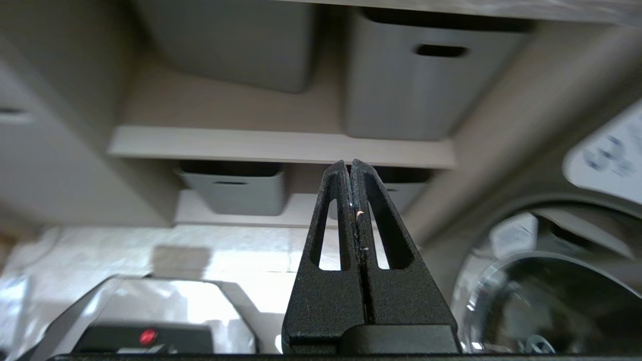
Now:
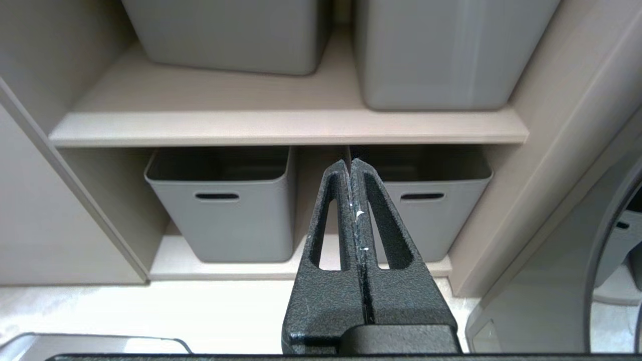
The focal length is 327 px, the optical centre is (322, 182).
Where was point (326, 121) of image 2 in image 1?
[313, 145]
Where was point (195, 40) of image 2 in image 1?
[211, 63]
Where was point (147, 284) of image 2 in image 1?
[172, 227]
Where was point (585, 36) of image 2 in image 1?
[492, 122]
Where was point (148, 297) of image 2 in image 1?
[174, 237]
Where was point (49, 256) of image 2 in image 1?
[101, 212]
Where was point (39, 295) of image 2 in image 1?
[92, 232]
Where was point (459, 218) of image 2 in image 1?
[409, 199]
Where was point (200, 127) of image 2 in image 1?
[220, 145]
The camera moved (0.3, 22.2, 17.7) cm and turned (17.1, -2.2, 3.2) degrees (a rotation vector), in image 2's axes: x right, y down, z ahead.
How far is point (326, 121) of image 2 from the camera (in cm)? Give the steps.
Same point in image 1: (313, 145)
Lens distortion: small
Corrected for the turn = (313, 145) rotated by (-17.1, 2.2, -3.2) degrees = (326, 244)
Parallax in y = 244 - 121 = 123 px
Pixels from centre = 244 - 182 = 62 px
Depth = (focal length * move down - pixels from centre * move ahead) / parallax = (327 * 22.2 - 62 * 17.7) / 123 = (7259.4 - 1097.4) / 123 = 6162 / 123 = 50.1 cm
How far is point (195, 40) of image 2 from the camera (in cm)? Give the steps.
Same point in image 1: (211, 63)
Lens distortion: small
Corrected for the turn = (211, 63) rotated by (-17.1, 2.2, -3.2) degrees = (227, 172)
Parallax in y = 172 - 40 = 132 px
Pixels from centre = 172 - 182 = -10 px
Depth = (focal length * move down - pixels from centre * move ahead) / parallax = (327 * 22.2 - (-10) * 17.7) / 132 = (7259.4 - (-177)) / 132 = 7436.4 / 132 = 56.3 cm
